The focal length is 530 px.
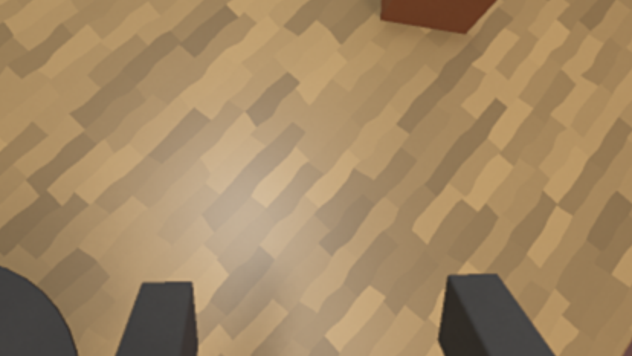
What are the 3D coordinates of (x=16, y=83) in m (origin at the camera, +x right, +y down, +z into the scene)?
(-0.123, -0.039, 0.207)

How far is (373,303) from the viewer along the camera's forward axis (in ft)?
0.71

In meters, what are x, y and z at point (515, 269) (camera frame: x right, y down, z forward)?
(0.081, 0.037, 0.231)

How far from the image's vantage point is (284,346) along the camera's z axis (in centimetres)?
20.5

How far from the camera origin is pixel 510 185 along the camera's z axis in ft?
0.79

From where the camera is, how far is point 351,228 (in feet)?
0.72

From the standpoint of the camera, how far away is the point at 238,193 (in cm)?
21.5

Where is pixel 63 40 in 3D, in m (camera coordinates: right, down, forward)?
(-0.107, -0.058, 0.216)

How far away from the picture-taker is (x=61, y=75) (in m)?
0.21

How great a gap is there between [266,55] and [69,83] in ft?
0.28

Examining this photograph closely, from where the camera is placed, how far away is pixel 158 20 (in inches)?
8.91

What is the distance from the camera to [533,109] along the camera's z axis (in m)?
0.25

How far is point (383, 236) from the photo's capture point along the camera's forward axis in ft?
0.73
